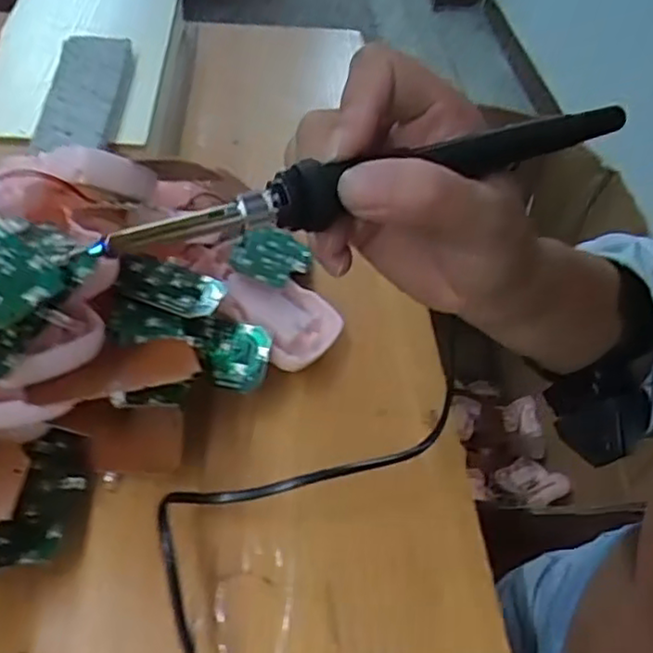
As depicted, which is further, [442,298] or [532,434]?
[532,434]

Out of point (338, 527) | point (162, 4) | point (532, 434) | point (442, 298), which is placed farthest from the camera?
point (532, 434)

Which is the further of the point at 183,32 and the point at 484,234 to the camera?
the point at 183,32

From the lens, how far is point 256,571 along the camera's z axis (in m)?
0.32

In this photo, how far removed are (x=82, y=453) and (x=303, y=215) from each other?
193mm

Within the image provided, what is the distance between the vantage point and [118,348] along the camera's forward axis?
324 millimetres

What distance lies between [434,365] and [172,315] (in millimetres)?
154

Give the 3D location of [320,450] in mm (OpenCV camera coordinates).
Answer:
(-3, 69, 372)

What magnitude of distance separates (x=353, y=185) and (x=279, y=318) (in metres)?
0.19

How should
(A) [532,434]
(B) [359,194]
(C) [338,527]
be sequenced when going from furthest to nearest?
(A) [532,434] → (C) [338,527] → (B) [359,194]

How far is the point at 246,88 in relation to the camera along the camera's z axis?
24.83 inches

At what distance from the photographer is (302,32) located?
0.64 metres

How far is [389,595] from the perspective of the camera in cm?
32.1

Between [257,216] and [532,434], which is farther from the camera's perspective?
[532,434]

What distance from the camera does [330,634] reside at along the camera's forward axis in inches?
12.04

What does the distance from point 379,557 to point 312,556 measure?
34 millimetres

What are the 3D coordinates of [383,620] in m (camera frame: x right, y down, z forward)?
(0.027, 0.137, 0.313)

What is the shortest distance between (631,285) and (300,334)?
18.1cm

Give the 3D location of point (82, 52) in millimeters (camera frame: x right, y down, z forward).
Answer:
(-184, -207, 506)

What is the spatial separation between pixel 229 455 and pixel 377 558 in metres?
0.09

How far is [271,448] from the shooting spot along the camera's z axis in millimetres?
367

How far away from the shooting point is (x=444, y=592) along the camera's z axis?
325 mm

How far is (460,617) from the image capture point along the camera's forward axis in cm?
31.7
